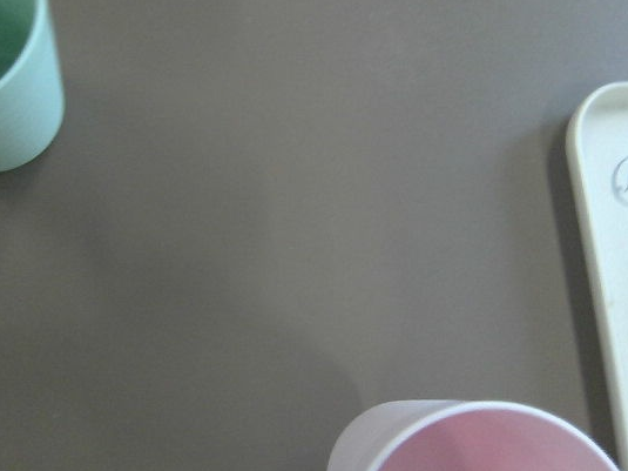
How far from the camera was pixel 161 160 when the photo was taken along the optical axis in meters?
0.253

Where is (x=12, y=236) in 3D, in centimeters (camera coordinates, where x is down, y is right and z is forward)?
(0.1, -13.1, 23.2)

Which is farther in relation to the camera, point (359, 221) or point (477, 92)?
point (477, 92)

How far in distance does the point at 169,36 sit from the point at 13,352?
161 millimetres

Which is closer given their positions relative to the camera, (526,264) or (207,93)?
(207,93)

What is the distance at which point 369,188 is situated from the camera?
0.907 feet

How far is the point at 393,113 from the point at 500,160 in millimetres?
64

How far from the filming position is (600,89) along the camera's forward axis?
31.2 cm

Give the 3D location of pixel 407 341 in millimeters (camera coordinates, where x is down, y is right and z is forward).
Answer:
(52, 46, 269)

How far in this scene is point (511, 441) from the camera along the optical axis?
201 mm

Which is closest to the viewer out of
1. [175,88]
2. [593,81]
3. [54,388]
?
[54,388]

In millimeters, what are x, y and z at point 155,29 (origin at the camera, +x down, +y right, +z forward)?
(-100, -77, 262)

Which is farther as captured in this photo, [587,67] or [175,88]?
[587,67]

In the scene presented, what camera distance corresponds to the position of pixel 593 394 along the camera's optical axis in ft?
0.947

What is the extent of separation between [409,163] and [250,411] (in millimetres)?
145

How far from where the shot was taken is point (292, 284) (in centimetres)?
25.9

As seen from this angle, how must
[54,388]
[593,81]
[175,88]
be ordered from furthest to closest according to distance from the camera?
[593,81], [175,88], [54,388]

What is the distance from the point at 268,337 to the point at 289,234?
1.96 inches

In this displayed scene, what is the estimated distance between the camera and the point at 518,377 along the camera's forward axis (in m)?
0.280

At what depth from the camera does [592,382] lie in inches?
11.40

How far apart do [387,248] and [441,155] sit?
59mm

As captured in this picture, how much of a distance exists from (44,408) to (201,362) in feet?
0.220

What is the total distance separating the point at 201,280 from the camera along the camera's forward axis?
24.9 centimetres
